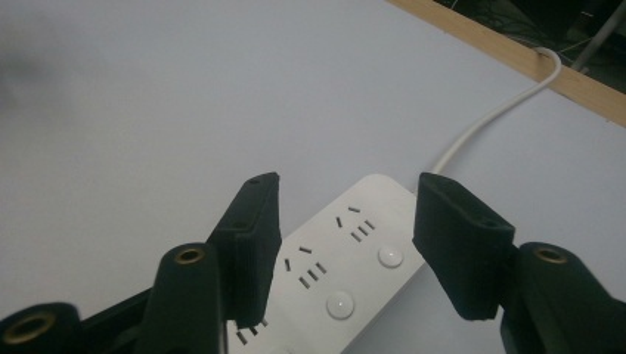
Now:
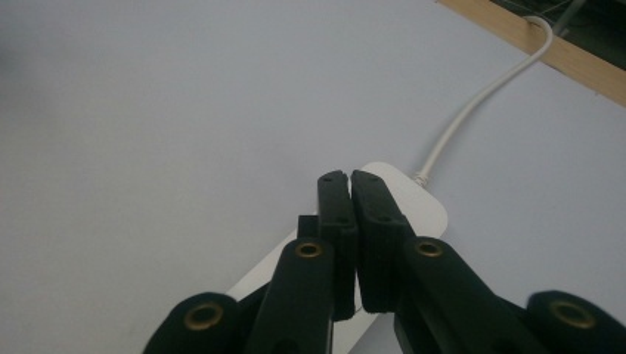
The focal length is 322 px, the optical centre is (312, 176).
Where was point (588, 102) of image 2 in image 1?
[598, 129]
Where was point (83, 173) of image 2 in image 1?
[98, 171]
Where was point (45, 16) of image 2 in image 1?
[83, 35]
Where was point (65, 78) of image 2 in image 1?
[94, 88]
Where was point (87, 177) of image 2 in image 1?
[102, 176]
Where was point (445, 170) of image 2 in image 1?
hidden
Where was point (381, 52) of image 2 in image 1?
[390, 74]
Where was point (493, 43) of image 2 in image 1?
[501, 70]
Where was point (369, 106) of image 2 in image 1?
[375, 124]
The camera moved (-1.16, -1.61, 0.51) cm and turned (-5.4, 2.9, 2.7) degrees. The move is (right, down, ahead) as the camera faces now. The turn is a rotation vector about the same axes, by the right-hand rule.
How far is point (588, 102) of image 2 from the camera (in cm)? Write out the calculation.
In image 1: (598, 129)
Lens distortion: small
Without the rotation = (598, 129) rotated by (5.4, -2.9, -2.7) degrees = (572, 87)
Shift in x = 572 - 588 = -16 px
Pixels from centre = 572 - 312 = 260 px
Depth = (focal length · move right - pixels from centre · move ahead) / shift = (322 · (-1.16) - 260 · 0.51) / (-16) = (-373.52 - 132.6) / (-16) = -506.12 / (-16) = 31.6 cm
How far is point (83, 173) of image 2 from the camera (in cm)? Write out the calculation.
In image 1: (98, 171)
Lens distortion: small
Without the rotation = (98, 171) rotated by (5.4, -2.9, -2.7) degrees = (72, 151)
Shift in y = 151 - 173 = -22 px
Pixels from centre = 151 - 176 = -25 px
Depth = (focal length · move down - pixels from centre · move ahead) / shift = (322 · (-1.61) - (-25) · 0.51) / (-22) = (-518.42 - (-12.75)) / (-22) = -505.67 / (-22) = 23.0 cm
